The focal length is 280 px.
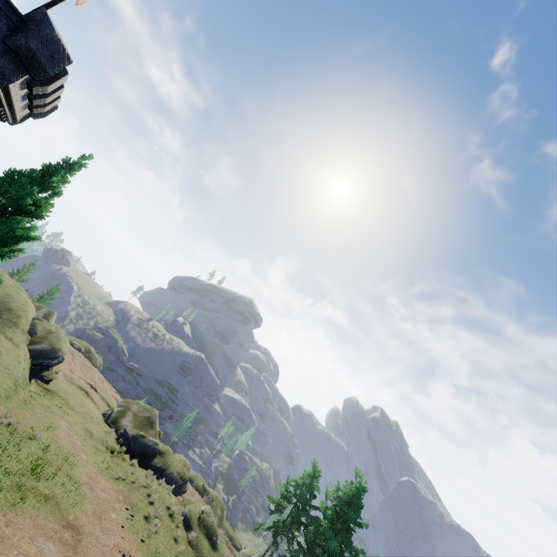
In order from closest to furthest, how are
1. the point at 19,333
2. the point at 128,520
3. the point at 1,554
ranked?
the point at 1,554 → the point at 128,520 → the point at 19,333

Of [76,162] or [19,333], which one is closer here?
[76,162]

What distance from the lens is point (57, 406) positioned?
32.8 meters

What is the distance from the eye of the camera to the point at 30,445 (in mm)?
22484

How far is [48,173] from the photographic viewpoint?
11.2m

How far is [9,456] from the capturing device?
1848 cm

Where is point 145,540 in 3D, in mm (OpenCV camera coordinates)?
(-10224, 20213, 21453)

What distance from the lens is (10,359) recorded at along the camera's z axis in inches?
1209

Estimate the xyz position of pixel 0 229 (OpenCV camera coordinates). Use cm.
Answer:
(-1034, -183, 1035)

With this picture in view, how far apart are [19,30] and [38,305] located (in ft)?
175

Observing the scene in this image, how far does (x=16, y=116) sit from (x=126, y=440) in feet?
120

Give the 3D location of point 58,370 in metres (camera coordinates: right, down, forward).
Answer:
(-33.29, 13.91, 42.19)

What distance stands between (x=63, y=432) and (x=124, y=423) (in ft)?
44.0

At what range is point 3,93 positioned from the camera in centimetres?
1281

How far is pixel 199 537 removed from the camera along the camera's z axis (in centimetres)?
2491

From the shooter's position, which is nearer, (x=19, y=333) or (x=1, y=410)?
(x=1, y=410)

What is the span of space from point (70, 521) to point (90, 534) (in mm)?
1633

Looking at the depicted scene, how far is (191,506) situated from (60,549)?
46.5 ft

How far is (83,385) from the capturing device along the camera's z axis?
49.5 m

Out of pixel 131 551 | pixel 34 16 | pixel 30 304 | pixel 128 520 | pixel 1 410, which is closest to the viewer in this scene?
pixel 34 16

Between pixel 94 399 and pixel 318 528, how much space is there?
4238cm

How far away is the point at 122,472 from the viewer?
95.6 ft

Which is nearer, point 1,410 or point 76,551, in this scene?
point 76,551
